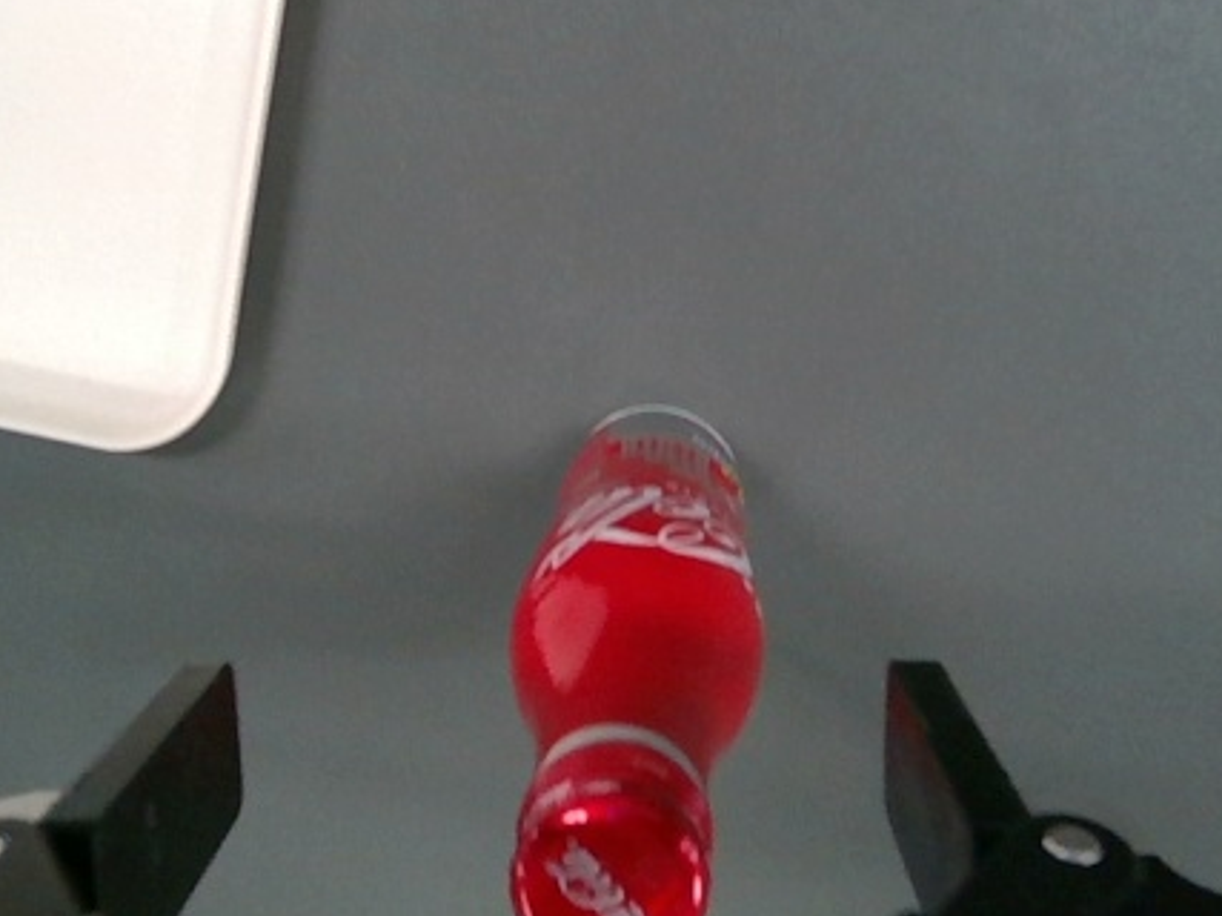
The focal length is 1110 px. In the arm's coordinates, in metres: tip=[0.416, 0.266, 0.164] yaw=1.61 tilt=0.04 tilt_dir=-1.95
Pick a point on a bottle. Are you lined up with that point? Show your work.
Bottle: at (642, 717)
Spot straight below the gripper: (589, 518)
Gap right in the image: about 0.012 m
Gap up in the image: about -0.016 m
Image right, in the arm's axes = (cos(yaw), sin(yaw)) = (cos(1.61), sin(1.61)) = (-0.039, 0.999)
Image up, in the arm's axes = (-sin(yaw), cos(yaw)) = (-0.999, -0.039)
Move = gap right * image right + gap up * image up = 0.012 * (-0.039, 0.999) + (-0.016) * (-0.999, -0.039) = (0.016, 0.013) m
New position = tip + move = (0.416, 0.266) + (0.016, 0.013) = (0.432, 0.279) m
Length of the move = sqrt(0.016^2 + 0.013^2) = 0.021 m
Lined up (within 0.02 m)? 0.021 >= 0.02, so no
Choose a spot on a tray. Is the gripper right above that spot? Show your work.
Tray: at (10, 15)
Spot straight below the gripper: (589, 518)
Gap right in the image: about -0.174 m
Gap up in the image: about 0.122 m
Image right, in the arm's axes = (cos(yaw), sin(yaw)) = (cos(1.61), sin(1.61)) = (-0.039, 0.999)
Image up, in the arm's axes = (-sin(yaw), cos(yaw)) = (-0.999, -0.039)
Move = gap right * image right + gap up * image up = -0.174 * (-0.039, 0.999) + 0.122 * (-0.999, -0.039) = (-0.115, -0.179) m
New position = tip + move = (0.416, 0.266) + (-0.115, -0.179) = (0.301, 0.087) m
Length of the move = sqrt((-0.115)^2 + (-0.179)^2) = 0.213 m
Lined up (within 0.02 m)? 0.213 >= 0.02, so no
